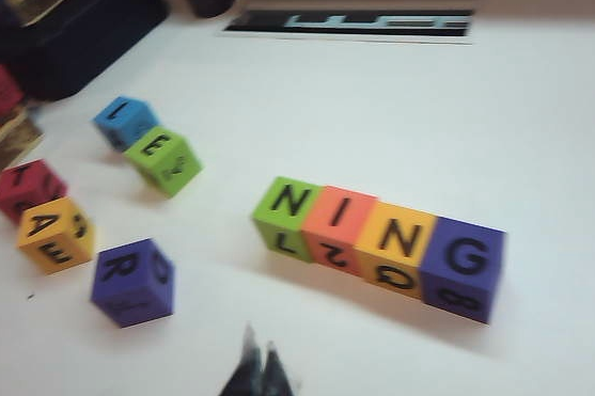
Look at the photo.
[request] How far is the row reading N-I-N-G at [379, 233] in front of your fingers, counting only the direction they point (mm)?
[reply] It's 238mm.
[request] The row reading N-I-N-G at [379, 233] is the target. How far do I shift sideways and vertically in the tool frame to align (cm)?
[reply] It's 6.0cm right and 15.6cm down in the gripper's frame.
